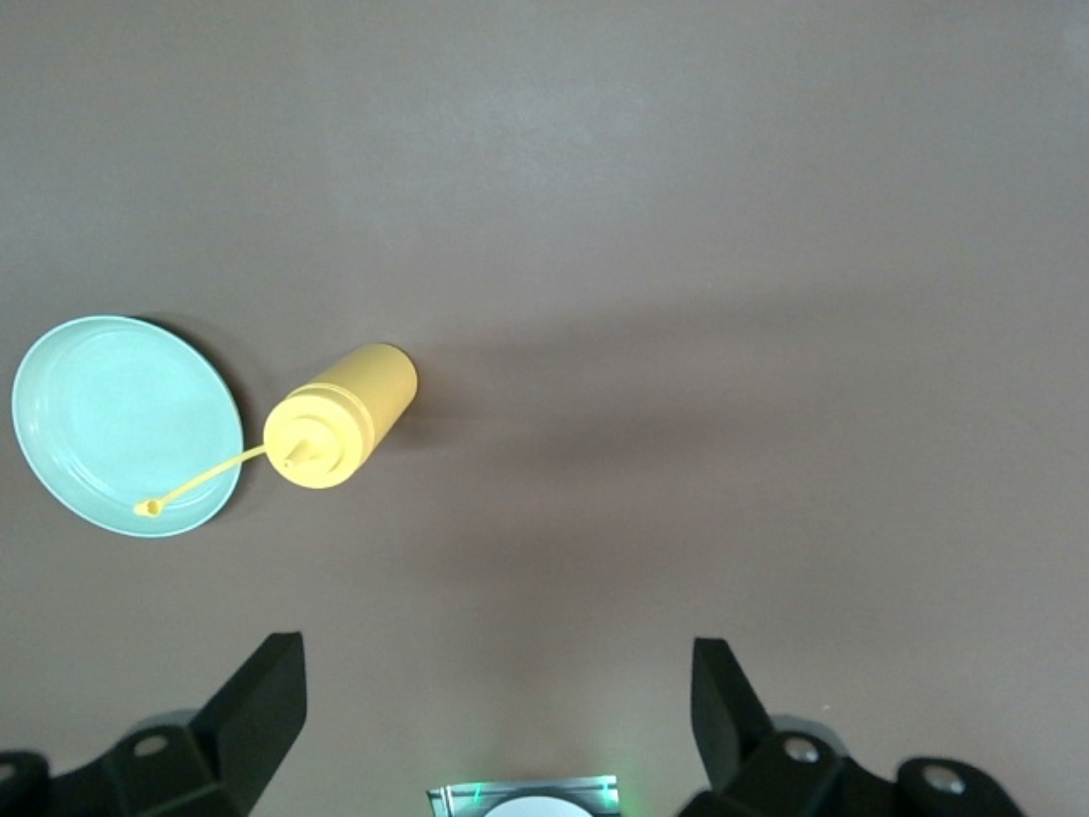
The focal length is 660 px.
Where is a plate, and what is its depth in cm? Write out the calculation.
Pixel: (123, 412)
Endpoints: (40, 338), (215, 513)
Apparent span = sqrt((215 - 40)**2 + (513 - 338)**2) = 247 px
Actual span ~ 19.9 cm
Depth = focal length * actual span / apparent span = 660 * 19.9 / 247 = 53.2 cm
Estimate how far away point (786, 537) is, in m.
0.584
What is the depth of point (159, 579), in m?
0.629
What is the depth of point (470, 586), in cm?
61.4
